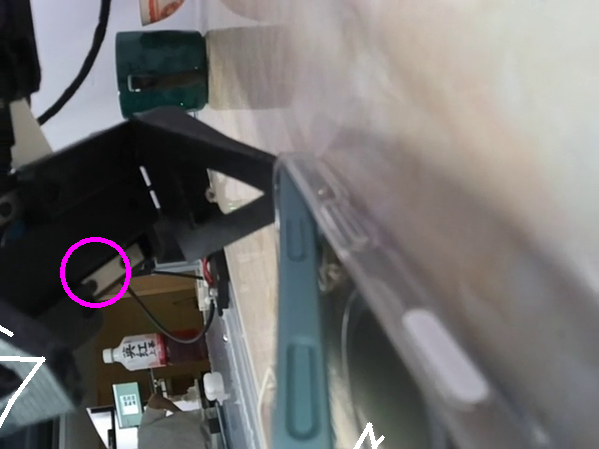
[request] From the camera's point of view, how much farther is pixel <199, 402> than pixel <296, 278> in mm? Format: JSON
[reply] {"estimate_mm": 2970}
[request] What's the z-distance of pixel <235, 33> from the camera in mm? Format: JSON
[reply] {"estimate_mm": 270}
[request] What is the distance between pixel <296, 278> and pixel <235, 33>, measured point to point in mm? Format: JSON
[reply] {"estimate_mm": 224}
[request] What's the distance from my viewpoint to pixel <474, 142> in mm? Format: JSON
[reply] {"estimate_mm": 70}
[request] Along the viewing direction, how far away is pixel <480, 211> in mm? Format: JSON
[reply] {"estimate_mm": 71}
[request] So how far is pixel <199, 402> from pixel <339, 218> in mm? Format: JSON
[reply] {"estimate_mm": 3243}
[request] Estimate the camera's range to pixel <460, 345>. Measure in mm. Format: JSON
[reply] {"estimate_mm": 76}
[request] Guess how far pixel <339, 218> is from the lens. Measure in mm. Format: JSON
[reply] {"estimate_mm": 110}
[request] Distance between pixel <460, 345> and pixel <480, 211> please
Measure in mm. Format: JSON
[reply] {"estimate_mm": 23}
